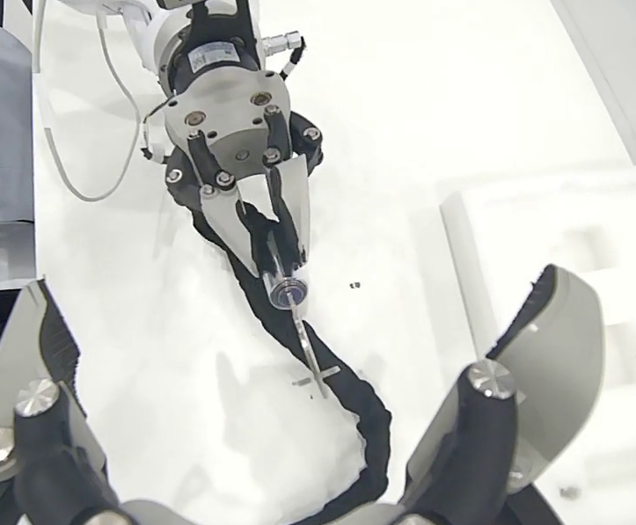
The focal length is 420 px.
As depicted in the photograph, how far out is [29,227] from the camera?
0.635 meters

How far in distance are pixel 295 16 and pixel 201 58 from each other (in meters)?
0.286

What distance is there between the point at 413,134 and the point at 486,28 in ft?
0.559

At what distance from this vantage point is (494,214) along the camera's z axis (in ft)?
1.254

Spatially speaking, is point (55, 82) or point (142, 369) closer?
point (142, 369)

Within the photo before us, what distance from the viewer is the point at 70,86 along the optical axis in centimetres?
42.8

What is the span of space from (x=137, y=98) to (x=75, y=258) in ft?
0.606

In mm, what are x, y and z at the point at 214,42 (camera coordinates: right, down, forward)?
(-65, -137, 251)

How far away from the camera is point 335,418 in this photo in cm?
36.0

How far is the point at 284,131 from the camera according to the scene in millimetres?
221

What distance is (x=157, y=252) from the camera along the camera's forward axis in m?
0.386

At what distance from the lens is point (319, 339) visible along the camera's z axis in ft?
1.235

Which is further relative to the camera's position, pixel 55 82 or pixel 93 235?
pixel 55 82

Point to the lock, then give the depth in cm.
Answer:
(289, 291), 20.2 cm

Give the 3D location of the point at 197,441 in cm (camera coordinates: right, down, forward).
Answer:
(-10.3, 15.1, 34.5)

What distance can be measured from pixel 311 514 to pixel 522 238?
296mm

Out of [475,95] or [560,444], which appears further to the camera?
[475,95]

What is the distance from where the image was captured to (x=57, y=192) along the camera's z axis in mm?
394
